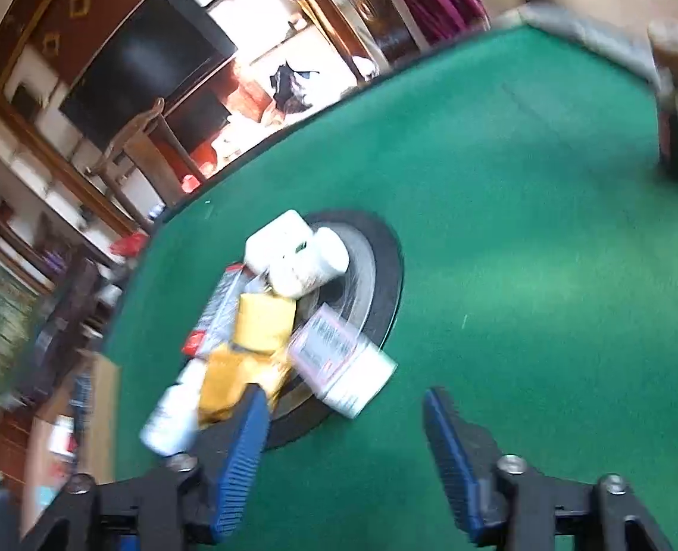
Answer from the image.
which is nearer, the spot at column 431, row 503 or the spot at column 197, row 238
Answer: The spot at column 431, row 503
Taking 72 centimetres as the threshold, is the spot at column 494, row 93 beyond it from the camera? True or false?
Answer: False
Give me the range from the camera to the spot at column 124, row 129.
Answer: About 96.0 centimetres
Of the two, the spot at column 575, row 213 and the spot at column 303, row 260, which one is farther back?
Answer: The spot at column 303, row 260
